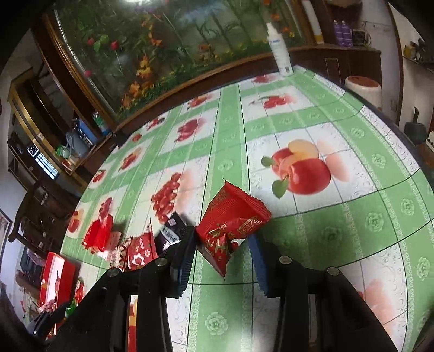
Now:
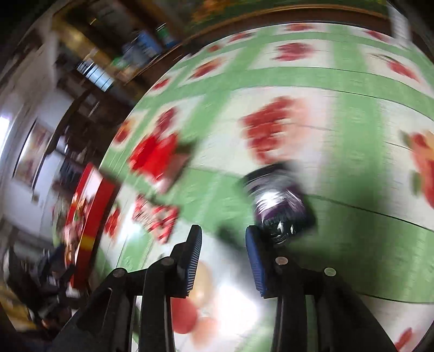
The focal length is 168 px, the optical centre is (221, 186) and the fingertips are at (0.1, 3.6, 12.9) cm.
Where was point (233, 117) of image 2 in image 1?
[147, 198]
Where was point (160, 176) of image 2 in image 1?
[104, 249]
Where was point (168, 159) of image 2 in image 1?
[109, 236]
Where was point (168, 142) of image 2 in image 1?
[107, 221]
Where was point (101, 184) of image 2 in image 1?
[64, 263]
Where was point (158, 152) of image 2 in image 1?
[101, 231]
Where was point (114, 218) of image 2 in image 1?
[80, 290]
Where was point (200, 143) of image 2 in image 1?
[128, 222]
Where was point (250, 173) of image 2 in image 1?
[157, 233]
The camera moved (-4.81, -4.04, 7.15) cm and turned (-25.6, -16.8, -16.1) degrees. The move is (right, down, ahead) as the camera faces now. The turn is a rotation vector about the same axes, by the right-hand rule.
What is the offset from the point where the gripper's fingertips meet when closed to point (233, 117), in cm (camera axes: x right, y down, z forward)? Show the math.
Match in image 1: (147, 198)
Lens distortion: too large to triangulate
Depth by eye ≈ 19.9 cm
Right of the camera ≈ 1.6 cm
Down from the camera ≈ -8.7 cm
Offset = (right, down, depth) - fingertips = (1.6, -8.7, 19.9) - (0.1, 3.6, 12.9) = (1.5, -12.3, 7.0) cm
Between the fingers? no
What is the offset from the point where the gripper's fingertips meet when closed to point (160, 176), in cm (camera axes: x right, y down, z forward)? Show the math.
Match in image 1: (104, 249)
Lens distortion: too large to triangulate
Depth by eye ≈ 18.1 cm
Right of the camera ≈ -7.0 cm
Down from the camera ≈ -1.1 cm
Offset = (right, down, depth) - fingertips = (-7.0, -1.1, 18.1) - (0.1, 3.6, 12.9) = (-7.1, -4.7, 5.2) cm
Between the fingers? no
